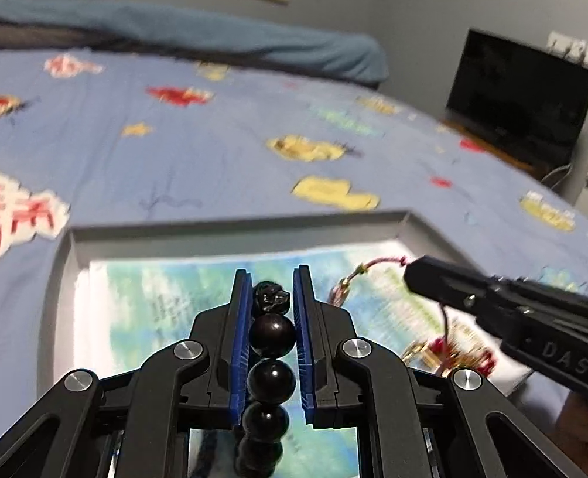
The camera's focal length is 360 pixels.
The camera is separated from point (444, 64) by 1767 mm.
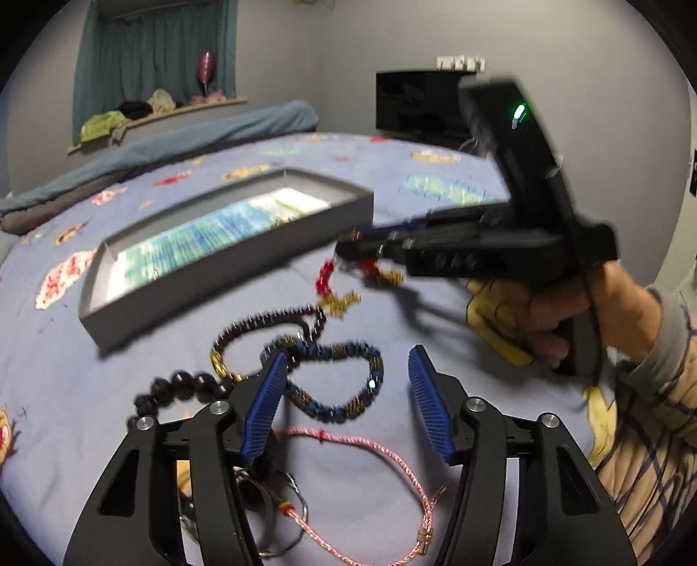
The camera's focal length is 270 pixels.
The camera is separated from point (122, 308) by 140 mm.
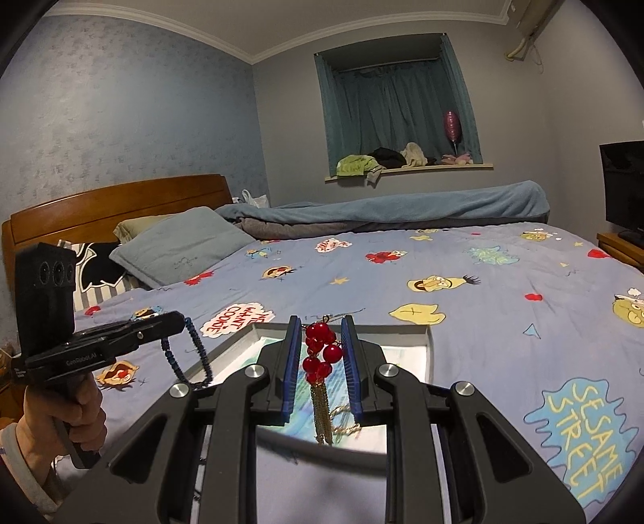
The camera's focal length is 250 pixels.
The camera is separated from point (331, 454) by 159 mm.
